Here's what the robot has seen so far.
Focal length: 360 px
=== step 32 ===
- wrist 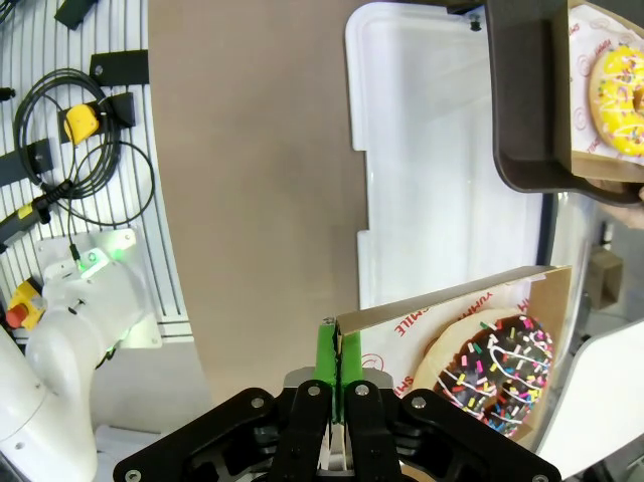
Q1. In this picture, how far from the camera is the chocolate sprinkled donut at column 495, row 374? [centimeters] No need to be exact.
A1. ~15 centimeters.

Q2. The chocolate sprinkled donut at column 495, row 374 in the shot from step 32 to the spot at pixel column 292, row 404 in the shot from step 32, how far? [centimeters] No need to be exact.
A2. ~11 centimeters.

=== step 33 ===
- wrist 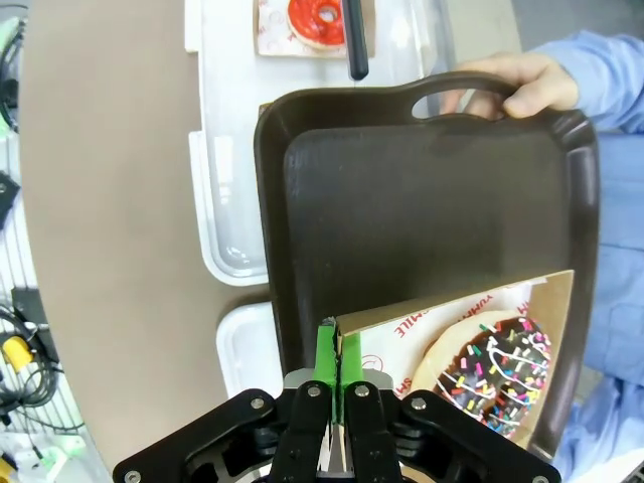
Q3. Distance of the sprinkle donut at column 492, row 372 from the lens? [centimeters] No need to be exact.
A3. ~16 centimeters.

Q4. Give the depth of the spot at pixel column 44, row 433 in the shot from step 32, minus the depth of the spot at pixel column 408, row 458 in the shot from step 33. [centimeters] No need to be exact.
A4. 18 centimeters.

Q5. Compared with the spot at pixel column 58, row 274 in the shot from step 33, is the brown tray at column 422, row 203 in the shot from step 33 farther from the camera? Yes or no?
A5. No.

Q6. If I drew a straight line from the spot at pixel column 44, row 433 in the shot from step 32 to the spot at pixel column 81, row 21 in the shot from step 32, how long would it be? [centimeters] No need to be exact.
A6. ~64 centimeters.

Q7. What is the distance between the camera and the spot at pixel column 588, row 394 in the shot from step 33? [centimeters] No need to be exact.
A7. ~45 centimeters.

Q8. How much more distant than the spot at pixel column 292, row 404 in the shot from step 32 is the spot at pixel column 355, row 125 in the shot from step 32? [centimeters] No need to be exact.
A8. ~30 centimeters.

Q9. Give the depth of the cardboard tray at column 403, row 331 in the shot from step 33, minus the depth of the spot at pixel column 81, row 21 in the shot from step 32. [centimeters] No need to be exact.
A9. -28 centimeters.

